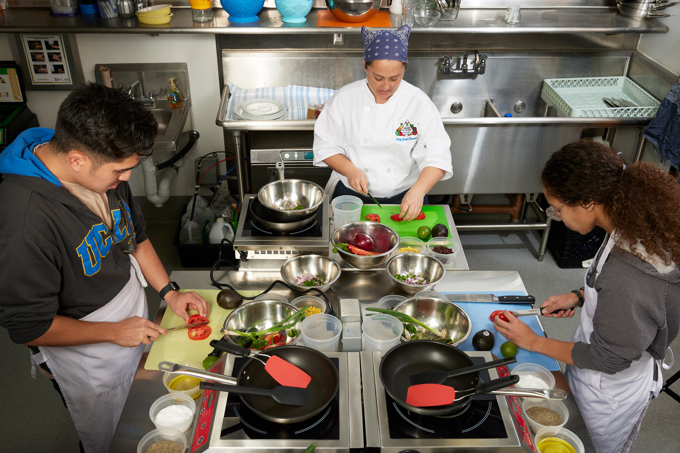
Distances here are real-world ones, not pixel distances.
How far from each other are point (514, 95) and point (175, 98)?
8.48ft

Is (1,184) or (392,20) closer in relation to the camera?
(1,184)

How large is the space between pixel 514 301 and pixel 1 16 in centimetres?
373

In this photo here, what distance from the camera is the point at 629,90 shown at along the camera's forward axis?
12.2 ft

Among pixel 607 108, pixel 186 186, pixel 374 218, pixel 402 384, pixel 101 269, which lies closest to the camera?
pixel 402 384

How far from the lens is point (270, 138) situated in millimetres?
3406

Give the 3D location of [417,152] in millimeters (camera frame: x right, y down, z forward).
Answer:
(406, -387, 2588)

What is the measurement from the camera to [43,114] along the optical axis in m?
3.71

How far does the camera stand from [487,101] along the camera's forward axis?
3.78m

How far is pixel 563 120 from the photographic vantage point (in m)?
3.15

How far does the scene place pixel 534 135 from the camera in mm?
3273

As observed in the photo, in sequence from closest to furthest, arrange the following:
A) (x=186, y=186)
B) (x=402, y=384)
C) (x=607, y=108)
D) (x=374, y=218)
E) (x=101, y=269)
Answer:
1. (x=402, y=384)
2. (x=101, y=269)
3. (x=374, y=218)
4. (x=607, y=108)
5. (x=186, y=186)

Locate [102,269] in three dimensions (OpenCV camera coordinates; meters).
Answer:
(-0.80, 0.14, 1.66)

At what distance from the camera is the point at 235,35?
353cm

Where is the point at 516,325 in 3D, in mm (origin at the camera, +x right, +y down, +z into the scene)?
(603, 337, 1686)

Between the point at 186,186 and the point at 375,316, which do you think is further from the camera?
the point at 186,186

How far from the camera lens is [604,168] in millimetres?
1389

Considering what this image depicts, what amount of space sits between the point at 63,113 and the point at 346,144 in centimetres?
150

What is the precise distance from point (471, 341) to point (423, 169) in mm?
1014

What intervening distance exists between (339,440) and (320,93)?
2845 mm

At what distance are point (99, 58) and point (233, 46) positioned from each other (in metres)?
0.96

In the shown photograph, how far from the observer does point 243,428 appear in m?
1.22

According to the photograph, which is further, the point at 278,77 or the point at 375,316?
the point at 278,77
